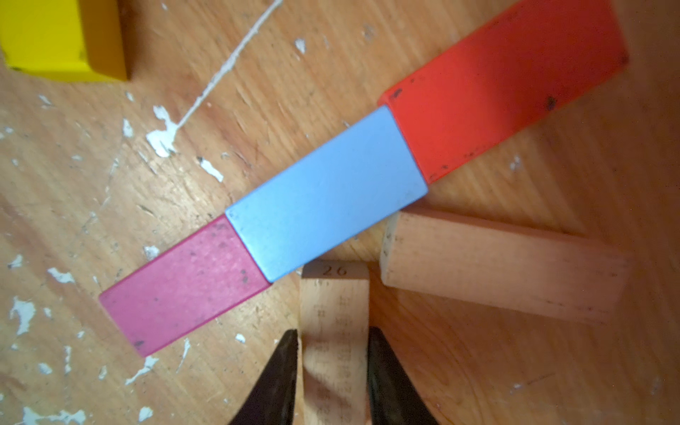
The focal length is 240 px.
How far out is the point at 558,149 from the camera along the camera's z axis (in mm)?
83

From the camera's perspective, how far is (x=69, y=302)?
109 millimetres

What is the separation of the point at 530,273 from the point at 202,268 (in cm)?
11.1

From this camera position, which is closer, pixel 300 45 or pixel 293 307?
pixel 300 45

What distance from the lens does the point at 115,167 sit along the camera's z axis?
9.5cm

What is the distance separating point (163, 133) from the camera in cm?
9.1

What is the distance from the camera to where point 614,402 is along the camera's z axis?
101 millimetres

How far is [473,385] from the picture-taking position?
0.10m

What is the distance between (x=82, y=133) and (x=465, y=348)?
17.5 cm

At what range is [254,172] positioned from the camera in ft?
0.30

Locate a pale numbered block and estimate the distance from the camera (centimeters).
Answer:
(335, 301), 8.2 centimeters

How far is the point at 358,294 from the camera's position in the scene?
0.08 m

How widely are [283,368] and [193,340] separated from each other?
6.0 centimetres

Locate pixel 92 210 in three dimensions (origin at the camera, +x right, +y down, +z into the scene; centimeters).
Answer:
(-10.0, 0.2, 9.9)

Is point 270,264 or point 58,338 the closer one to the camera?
point 270,264

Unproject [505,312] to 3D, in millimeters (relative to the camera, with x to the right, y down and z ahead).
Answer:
(70, 40, 96)

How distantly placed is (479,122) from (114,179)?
13.4 cm
